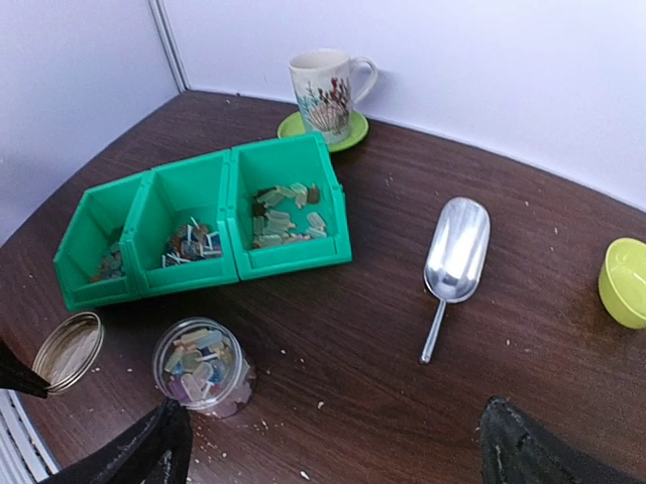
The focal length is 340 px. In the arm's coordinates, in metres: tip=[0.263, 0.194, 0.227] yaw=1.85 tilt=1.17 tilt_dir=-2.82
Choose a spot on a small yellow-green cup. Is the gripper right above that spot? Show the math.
Small yellow-green cup: at (622, 276)
Where the gripper would land: (357, 473)
Error right in the image ≈ 0.340 m
Error up in the image ≈ 0.155 m
Image right, in the arm's axes = (cos(yaw), sin(yaw)) = (cos(1.85), sin(1.85)) = (-0.276, 0.961)
Image up, in the arm's axes = (-sin(yaw), cos(yaw)) = (-0.961, -0.276)
Move = error right × image right + error up × image up = 0.340 × (-0.276, 0.961) + 0.155 × (-0.961, -0.276) = (-0.243, 0.284) m
Target = tip + move = (0.263, 0.194) + (-0.243, 0.284) = (0.020, 0.478) m
Distance to move = √((-0.243)² + 0.284²) = 0.374 m
Lined up (within 0.02 m)? 0.374 ≥ 0.02, so no
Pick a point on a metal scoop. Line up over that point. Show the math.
Metal scoop: at (460, 237)
Where the gripper would land: (357, 473)
Error right in the image ≈ 0.118 m
Error up in the image ≈ 0.204 m
Image right, in the arm's axes = (cos(yaw), sin(yaw)) = (cos(1.85), sin(1.85)) = (-0.276, 0.961)
Image up, in the arm's axes = (-sin(yaw), cos(yaw)) = (-0.961, -0.276)
Move = error right × image right + error up × image up = 0.118 × (-0.276, 0.961) + 0.204 × (-0.961, -0.276) = (-0.229, 0.057) m
Target = tip + move = (0.263, 0.194) + (-0.229, 0.057) = (0.034, 0.251) m
Distance to move = √((-0.229)² + 0.057²) = 0.236 m
Lined up already (within 0.02 m)? 0.236 ≥ 0.02, so no
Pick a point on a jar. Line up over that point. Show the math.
Jar: at (203, 368)
Where the gripper would land: (357, 473)
Error right in the image ≈ -0.129 m
Error up in the image ≈ 0.083 m
Image right, in the arm's axes = (cos(yaw), sin(yaw)) = (cos(1.85), sin(1.85)) = (-0.276, 0.961)
Image up, in the arm's axes = (-sin(yaw), cos(yaw)) = (-0.961, -0.276)
Move = error right × image right + error up × image up = -0.129 × (-0.276, 0.961) + 0.083 × (-0.961, -0.276) = (-0.044, -0.147) m
Target = tip + move = (0.263, 0.194) + (-0.044, -0.147) = (0.219, 0.047) m
Distance to move = √((-0.044)² + (-0.147)²) = 0.153 m
Lined up already (within 0.02 m)? 0.153 ≥ 0.02, so no
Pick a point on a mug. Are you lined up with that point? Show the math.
Mug: at (321, 71)
Where the gripper would land: (357, 473)
Error right in the image ≈ -0.015 m
Error up in the image ≈ 0.441 m
Image right, in the arm's axes = (cos(yaw), sin(yaw)) = (cos(1.85), sin(1.85)) = (-0.276, 0.961)
Image up, in the arm's axes = (-sin(yaw), cos(yaw)) = (-0.961, -0.276)
Move = error right × image right + error up × image up = -0.015 × (-0.276, 0.961) + 0.441 × (-0.961, -0.276) = (-0.420, -0.136) m
Target = tip + move = (0.263, 0.194) + (-0.420, -0.136) = (-0.157, 0.058) m
Distance to move = √((-0.420)² + (-0.136)²) = 0.441 m
Lined up (within 0.02 m)? 0.441 ≥ 0.02, so no
